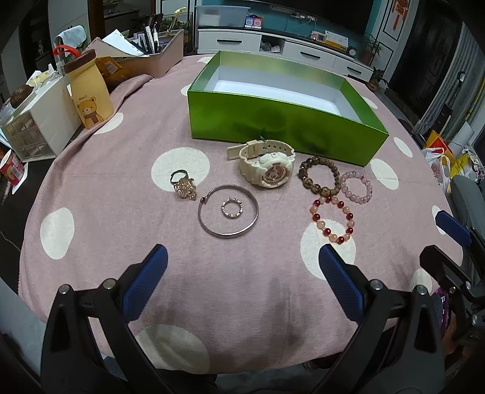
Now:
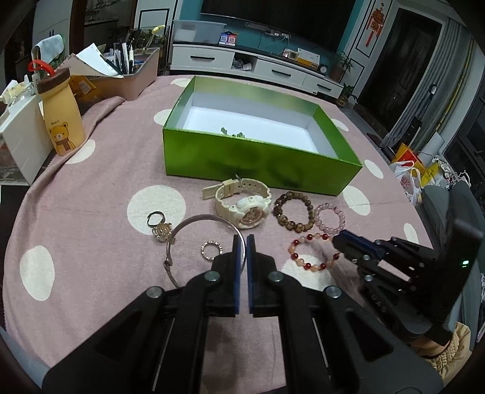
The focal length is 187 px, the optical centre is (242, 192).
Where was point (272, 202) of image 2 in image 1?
[298, 164]
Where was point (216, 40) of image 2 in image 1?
[242, 23]
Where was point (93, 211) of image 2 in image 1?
[119, 173]
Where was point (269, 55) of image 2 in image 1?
[296, 37]
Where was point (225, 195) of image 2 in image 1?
[249, 156]
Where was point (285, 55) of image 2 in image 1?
[313, 37]
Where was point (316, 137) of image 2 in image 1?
[343, 109]
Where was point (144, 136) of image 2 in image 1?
[172, 106]
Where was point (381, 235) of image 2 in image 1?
[409, 213]
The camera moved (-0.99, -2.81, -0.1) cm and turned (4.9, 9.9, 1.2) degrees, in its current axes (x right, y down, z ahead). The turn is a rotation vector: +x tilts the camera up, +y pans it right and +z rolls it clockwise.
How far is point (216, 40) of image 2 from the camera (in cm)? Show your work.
In image 1: (242, 23)
Lens distortion: too large to triangulate
Depth by eye ≈ 133.0 cm
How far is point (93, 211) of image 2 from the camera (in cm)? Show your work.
In image 1: (119, 173)
Lens distortion: too large to triangulate
Depth by eye ≈ 17.2 cm
